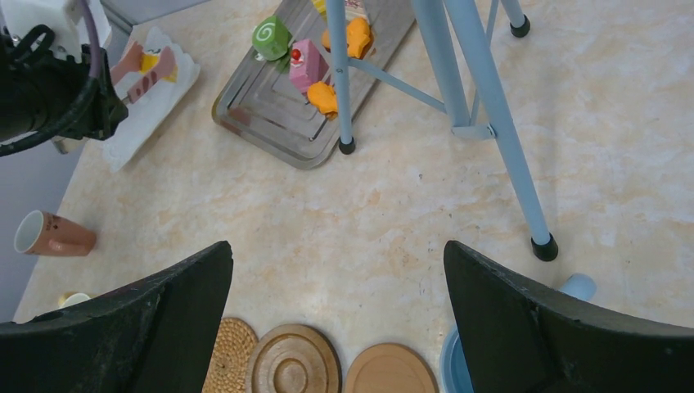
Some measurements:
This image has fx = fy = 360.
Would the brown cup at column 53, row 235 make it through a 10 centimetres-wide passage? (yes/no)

Yes

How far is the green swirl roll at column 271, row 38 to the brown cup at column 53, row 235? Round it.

46 centimetres

